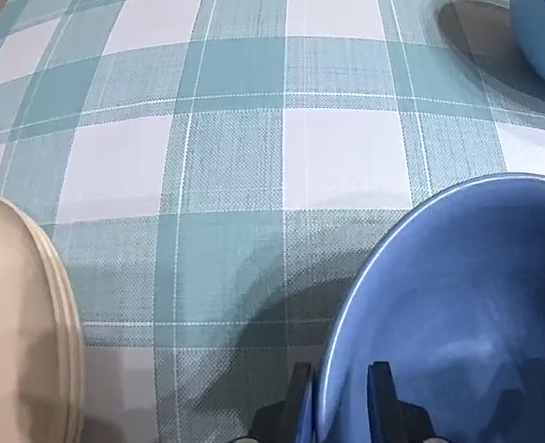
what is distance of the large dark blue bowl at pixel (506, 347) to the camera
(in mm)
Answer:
152
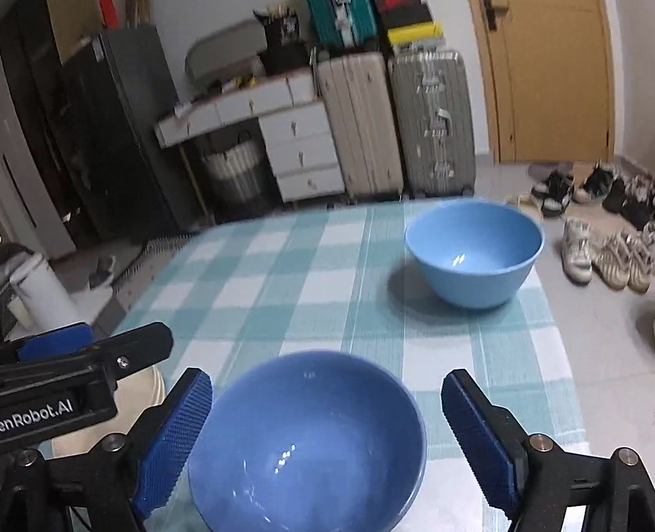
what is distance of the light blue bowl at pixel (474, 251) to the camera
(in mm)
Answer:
434
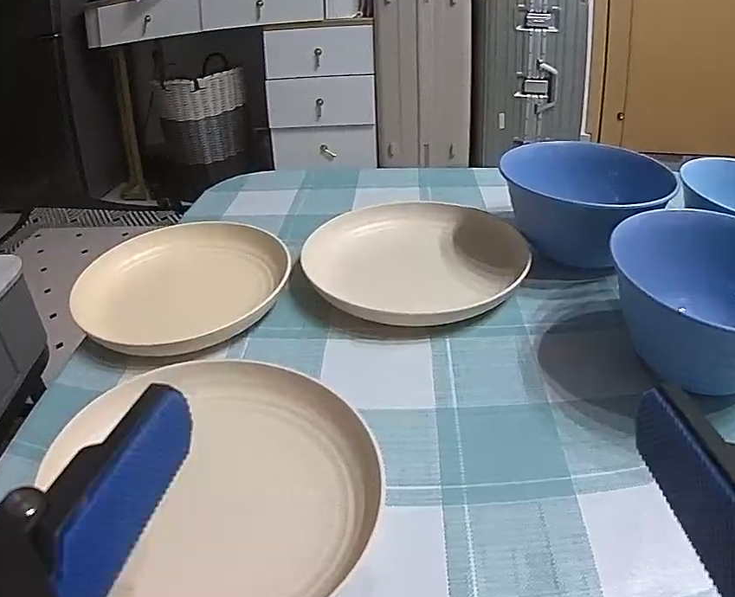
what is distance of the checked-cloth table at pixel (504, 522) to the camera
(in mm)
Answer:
255
